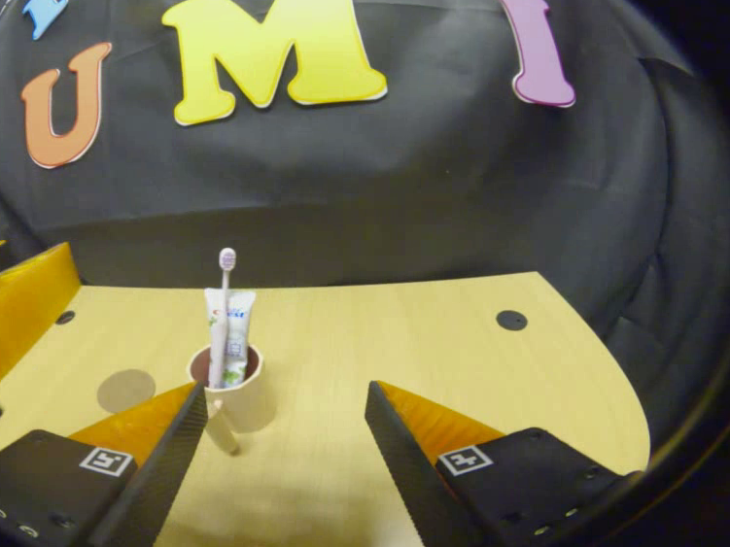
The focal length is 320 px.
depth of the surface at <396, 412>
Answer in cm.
12.2 cm.
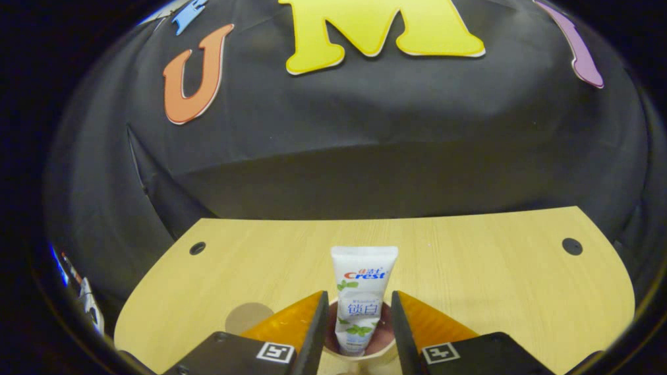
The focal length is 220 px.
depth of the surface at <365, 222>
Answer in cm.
45.5 cm.
